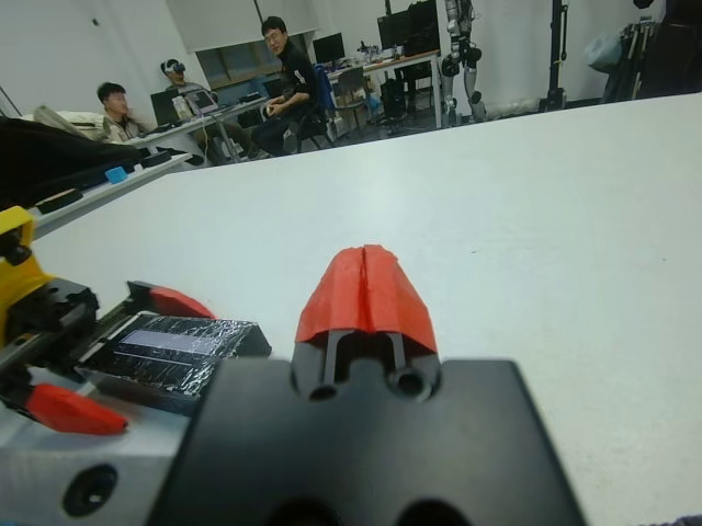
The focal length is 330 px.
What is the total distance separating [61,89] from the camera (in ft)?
7.061

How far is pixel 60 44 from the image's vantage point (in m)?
2.110

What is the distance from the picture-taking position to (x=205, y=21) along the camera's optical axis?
2867mm

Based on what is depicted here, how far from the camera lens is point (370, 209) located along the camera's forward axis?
0.383 m

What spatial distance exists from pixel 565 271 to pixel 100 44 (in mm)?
3394

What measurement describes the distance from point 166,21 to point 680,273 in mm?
3742

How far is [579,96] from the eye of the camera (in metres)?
2.073

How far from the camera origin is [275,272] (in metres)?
0.309

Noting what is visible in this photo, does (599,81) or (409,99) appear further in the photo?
(409,99)

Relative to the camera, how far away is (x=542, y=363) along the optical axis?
16.0 centimetres

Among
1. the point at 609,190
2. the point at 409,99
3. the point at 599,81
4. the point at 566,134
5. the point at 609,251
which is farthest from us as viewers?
the point at 409,99

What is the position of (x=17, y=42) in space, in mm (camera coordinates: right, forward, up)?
(-2168, 1908, 1521)

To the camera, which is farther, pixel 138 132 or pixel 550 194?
pixel 138 132

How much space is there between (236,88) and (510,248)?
145.74 inches

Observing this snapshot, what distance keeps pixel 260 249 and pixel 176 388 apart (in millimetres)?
211

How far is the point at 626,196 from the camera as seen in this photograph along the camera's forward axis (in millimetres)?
279

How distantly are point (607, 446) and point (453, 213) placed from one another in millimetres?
245

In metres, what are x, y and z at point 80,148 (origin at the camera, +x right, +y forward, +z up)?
(-0.824, 0.944, 0.397)

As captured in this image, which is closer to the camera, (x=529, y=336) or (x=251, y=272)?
(x=529, y=336)

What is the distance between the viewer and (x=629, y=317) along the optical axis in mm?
171

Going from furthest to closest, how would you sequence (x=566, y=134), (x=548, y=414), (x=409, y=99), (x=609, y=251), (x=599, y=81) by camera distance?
1. (x=409, y=99)
2. (x=599, y=81)
3. (x=566, y=134)
4. (x=609, y=251)
5. (x=548, y=414)

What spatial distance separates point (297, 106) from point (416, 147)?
219.9cm

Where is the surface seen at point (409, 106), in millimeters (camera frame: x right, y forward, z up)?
(441, 3006, 1626)
